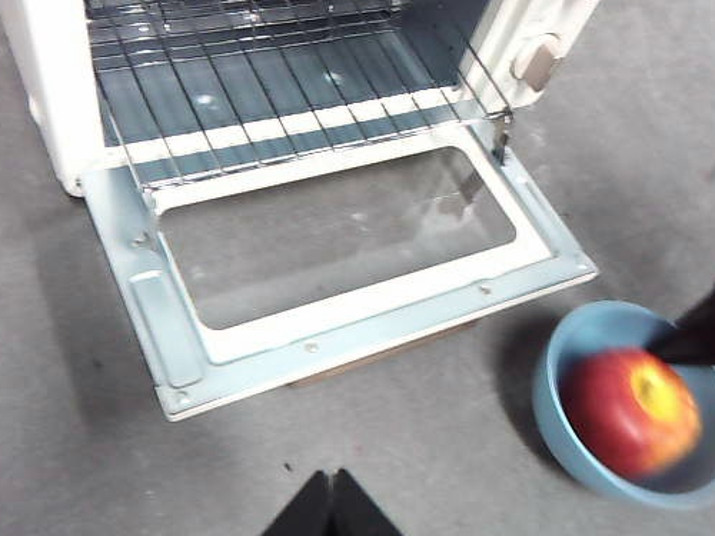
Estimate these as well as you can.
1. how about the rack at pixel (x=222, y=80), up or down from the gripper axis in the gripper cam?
up
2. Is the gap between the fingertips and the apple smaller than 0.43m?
Yes.
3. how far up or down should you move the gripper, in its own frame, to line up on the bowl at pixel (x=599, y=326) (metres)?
down by 0.07
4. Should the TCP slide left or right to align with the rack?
left
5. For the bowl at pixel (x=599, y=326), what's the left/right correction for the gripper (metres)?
right by 0.17
